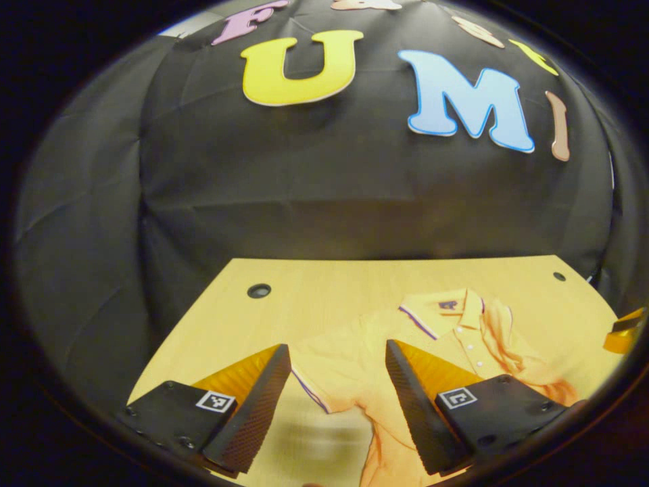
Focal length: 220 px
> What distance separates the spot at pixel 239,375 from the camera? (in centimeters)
9.0
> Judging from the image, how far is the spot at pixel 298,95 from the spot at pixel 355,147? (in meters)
0.224
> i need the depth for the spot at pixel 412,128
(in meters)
0.417
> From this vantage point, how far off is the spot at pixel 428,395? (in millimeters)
64
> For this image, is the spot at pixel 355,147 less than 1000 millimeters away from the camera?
yes
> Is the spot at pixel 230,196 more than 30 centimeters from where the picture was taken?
yes
